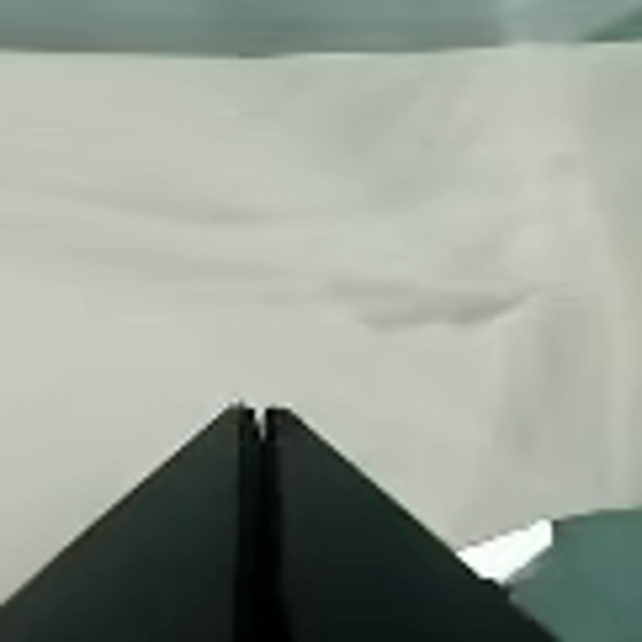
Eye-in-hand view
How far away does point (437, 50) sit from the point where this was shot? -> 17.3 inches.
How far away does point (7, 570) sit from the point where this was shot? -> 13.8 inches.
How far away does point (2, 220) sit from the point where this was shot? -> 13.5 inches.
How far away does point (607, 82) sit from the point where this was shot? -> 19.5 inches.
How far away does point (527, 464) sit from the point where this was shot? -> 18.6 inches.
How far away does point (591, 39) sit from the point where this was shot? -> 19.2 inches.
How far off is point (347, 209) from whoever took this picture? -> 16.4 inches.
